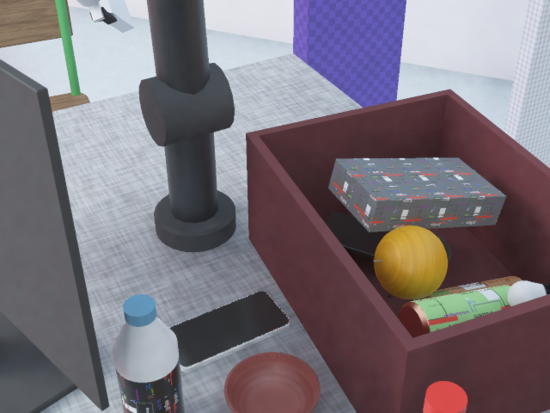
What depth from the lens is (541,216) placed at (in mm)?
938

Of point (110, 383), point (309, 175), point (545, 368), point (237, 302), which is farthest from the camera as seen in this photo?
point (309, 175)

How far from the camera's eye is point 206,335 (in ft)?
3.055

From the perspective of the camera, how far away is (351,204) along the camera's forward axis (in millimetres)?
884

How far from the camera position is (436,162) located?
0.963 m

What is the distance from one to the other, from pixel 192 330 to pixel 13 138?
1.406 feet

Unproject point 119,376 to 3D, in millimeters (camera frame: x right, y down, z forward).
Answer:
(-151, 164, 762)

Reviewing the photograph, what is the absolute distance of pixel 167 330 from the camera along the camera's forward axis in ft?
2.483

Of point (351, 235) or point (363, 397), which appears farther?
point (351, 235)

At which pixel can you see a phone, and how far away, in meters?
(228, 329), 0.938 meters

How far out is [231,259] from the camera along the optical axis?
1.055m

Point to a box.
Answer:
(414, 193)

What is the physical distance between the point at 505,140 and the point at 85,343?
1.907 ft

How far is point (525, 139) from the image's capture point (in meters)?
2.565

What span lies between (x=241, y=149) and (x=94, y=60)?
8.298ft

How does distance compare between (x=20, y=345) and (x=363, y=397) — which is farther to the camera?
(x=20, y=345)

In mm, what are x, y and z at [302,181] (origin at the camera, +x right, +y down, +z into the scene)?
(36, -33, 1054)

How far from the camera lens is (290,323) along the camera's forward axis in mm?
948

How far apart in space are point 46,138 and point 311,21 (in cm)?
200.1
